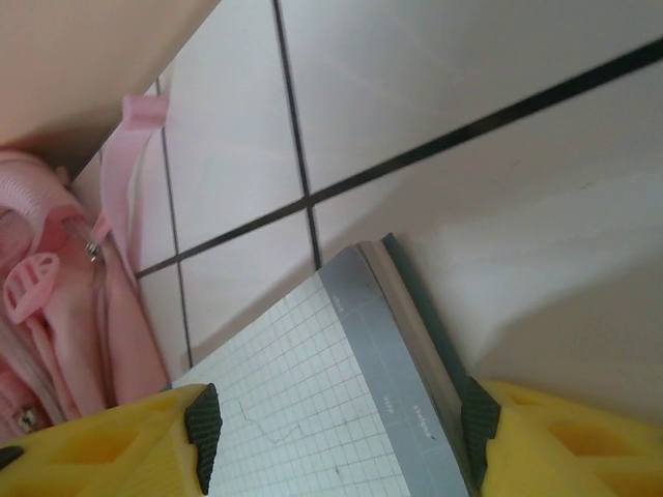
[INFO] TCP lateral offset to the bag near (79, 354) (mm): 143 left
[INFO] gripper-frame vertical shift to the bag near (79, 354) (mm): 79 down
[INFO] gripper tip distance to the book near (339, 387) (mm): 23
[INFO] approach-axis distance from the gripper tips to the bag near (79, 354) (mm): 108
